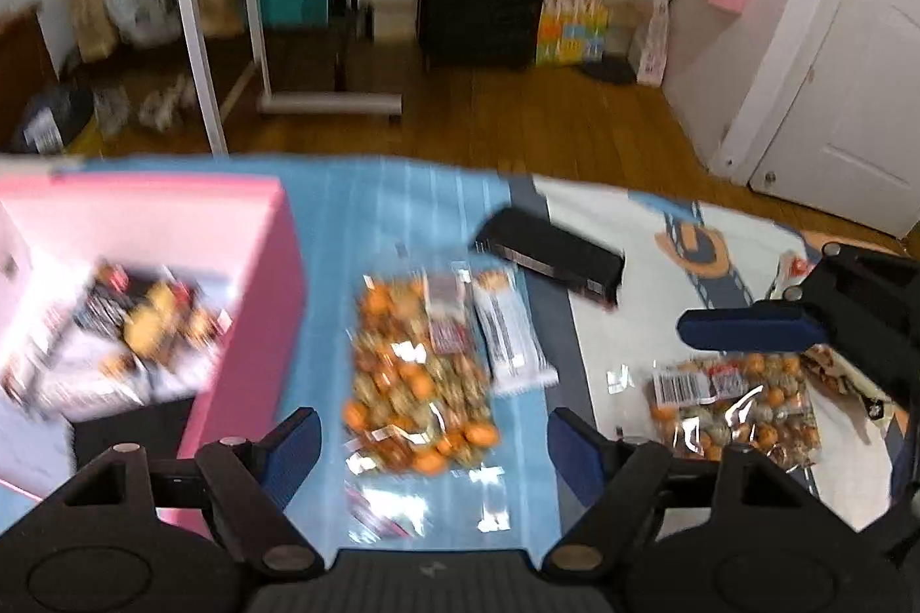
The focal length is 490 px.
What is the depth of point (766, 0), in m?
0.82
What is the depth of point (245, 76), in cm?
100.1
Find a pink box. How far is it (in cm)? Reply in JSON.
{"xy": [240, 317], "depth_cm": 22.0}
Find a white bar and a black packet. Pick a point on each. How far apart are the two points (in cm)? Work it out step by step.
White bar: at (512, 337), depth ≈ 32.9 cm
Black packet: at (555, 258), depth ≈ 38.1 cm
Difference in the image plane ≈ 7.3 cm
Depth difference = 38.1 - 32.9 = 5.2 cm
Distance = sqrt(difference in the image plane^2 + depth difference^2) = sqrt(7.3^2 + 5.2^2) = 9.0 cm
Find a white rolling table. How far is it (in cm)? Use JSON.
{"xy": [257, 18], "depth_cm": 96.0}
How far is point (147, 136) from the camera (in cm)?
114.6
